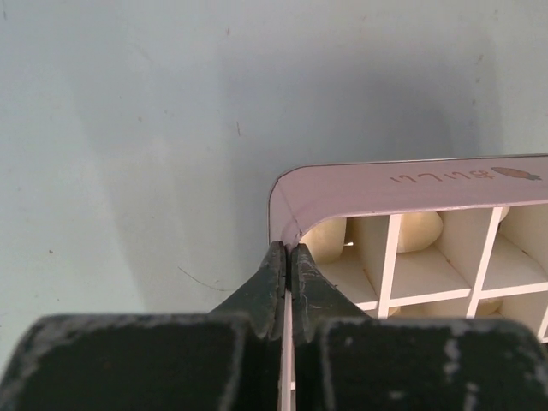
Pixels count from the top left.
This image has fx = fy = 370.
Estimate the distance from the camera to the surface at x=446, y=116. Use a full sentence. Seen from the camera, the surface at x=446, y=116 lies at a depth of 257 millimetres.
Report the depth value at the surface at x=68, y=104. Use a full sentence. The surface at x=68, y=104 sits 263 millimetres from the camera.
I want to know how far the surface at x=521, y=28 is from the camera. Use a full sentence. The estimated depth of the surface at x=521, y=28 from the camera is 250 millimetres.
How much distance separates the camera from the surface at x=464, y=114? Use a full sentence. From the viewpoint of this photo, the surface at x=464, y=114 is 256 millimetres away.
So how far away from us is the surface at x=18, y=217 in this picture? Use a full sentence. From where the picture was taken, the surface at x=18, y=217 is about 271 millimetres away.
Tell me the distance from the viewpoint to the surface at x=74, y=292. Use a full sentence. The surface at x=74, y=292 sits 275 millimetres from the camera.
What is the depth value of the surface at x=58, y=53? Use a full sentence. In this image, the depth of the surface at x=58, y=53 is roughly 260 millimetres.
